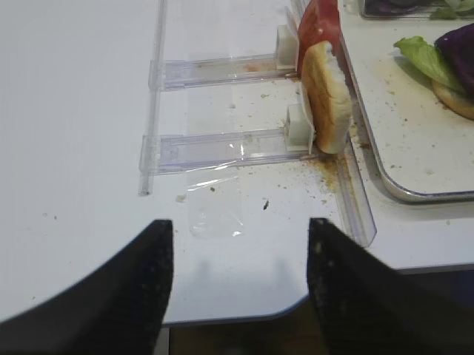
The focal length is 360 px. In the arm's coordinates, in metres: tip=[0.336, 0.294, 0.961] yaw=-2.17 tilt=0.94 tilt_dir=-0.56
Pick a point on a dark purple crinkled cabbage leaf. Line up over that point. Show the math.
Dark purple crinkled cabbage leaf: at (455, 44)
Going straight down, the gripper lands at: (250, 324)
Gap right in the image ≈ 0.190 m
Gap up in the image ≈ 0.220 m
Image right, in the arm's axes = (cos(yaw), sin(yaw)) = (cos(-2.17), sin(-2.17)) = (-0.564, -0.826)
Image up, in the arm's axes = (-sin(yaw), cos(yaw)) = (0.826, -0.564)
Move = gap right × image right + gap up × image up = 0.190 × (-0.564, -0.826) + 0.220 × (0.826, -0.564) = (0.075, -0.281) m
New position = tip + move = (0.336, 0.294) + (0.075, -0.281) = (0.411, 0.013) m
Distance to move = √(0.075² + (-0.281)²) = 0.291 m
Lined up before the move (within 0.02 m)? 0.291 ≥ 0.02, so no
